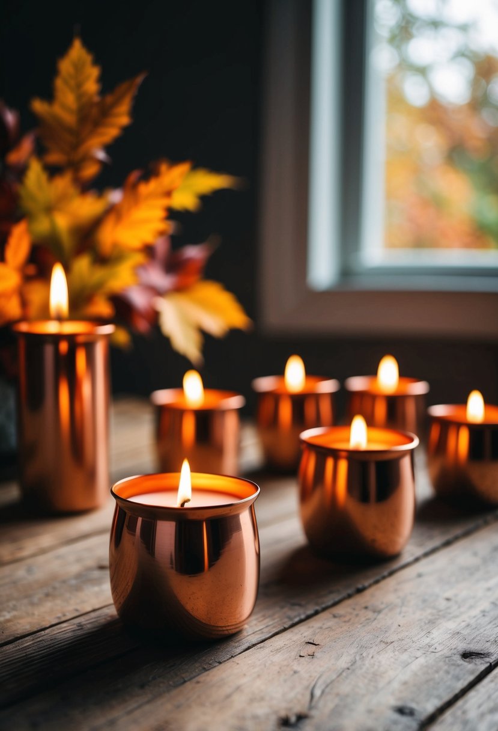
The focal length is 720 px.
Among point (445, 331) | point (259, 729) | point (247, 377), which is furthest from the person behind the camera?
point (247, 377)

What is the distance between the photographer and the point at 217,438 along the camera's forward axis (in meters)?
0.85

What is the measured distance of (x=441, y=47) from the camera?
135 centimetres

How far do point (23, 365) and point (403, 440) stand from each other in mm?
411

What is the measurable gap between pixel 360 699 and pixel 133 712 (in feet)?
0.45

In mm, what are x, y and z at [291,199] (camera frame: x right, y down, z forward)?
(81, -312, 1352)

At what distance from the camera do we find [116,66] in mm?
1497

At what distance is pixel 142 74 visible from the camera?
2.48 feet

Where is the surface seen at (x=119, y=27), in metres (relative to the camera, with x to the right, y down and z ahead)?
(-0.27, -0.70, 1.48)

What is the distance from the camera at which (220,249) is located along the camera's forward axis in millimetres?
1461

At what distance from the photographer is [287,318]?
1372 millimetres

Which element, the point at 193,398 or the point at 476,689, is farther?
the point at 193,398

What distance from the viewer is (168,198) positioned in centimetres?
79

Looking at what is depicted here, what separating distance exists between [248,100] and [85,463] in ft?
2.89

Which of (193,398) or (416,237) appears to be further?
(416,237)

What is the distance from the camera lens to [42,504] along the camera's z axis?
2.58 ft

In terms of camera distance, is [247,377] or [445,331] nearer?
[445,331]

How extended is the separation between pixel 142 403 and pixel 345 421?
394mm

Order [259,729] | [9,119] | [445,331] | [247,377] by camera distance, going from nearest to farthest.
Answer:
1. [259,729]
2. [9,119]
3. [445,331]
4. [247,377]

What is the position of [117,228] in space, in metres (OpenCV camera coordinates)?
(-0.15, -0.16, 0.82)

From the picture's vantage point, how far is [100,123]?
80cm

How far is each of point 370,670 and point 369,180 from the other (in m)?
1.12

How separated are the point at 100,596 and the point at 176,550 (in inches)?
5.6
